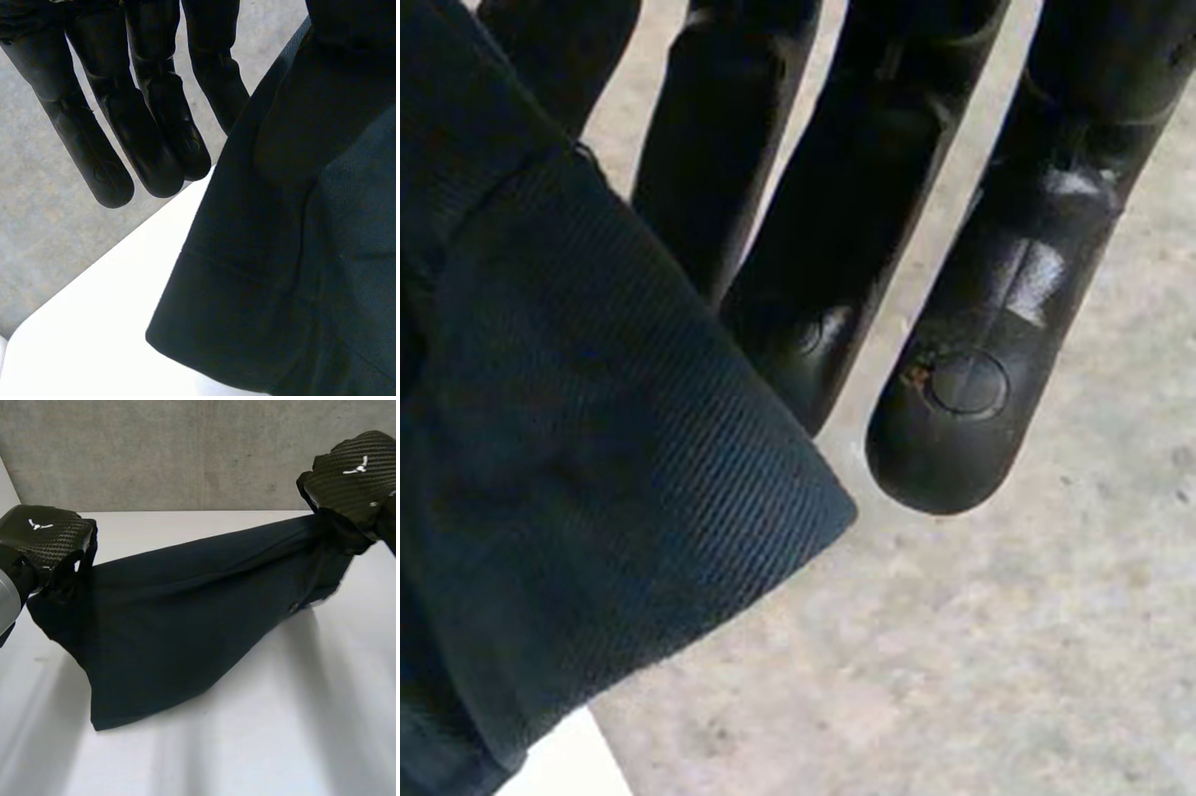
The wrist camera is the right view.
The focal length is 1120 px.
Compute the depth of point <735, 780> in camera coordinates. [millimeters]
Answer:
716 millimeters.
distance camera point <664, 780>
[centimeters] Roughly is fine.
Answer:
73 centimeters.
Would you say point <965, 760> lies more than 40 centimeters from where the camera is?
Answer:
Yep.
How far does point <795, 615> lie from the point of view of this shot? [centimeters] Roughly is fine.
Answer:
72 centimeters.
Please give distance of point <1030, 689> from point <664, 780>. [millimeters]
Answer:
243 millimeters.
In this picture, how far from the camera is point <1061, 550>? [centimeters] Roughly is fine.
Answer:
68 centimeters.
